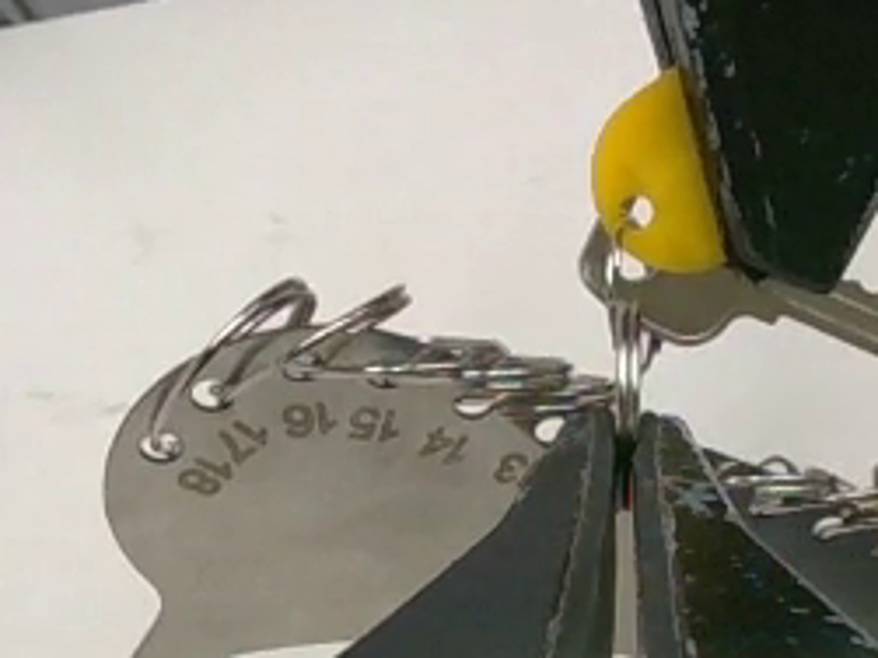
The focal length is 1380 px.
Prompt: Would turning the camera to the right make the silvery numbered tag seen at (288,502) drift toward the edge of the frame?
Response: yes

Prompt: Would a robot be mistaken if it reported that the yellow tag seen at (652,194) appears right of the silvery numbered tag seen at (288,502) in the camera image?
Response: no

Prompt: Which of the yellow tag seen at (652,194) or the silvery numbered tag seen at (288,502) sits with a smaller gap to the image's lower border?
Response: the silvery numbered tag

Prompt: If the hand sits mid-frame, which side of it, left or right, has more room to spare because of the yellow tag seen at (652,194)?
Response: left

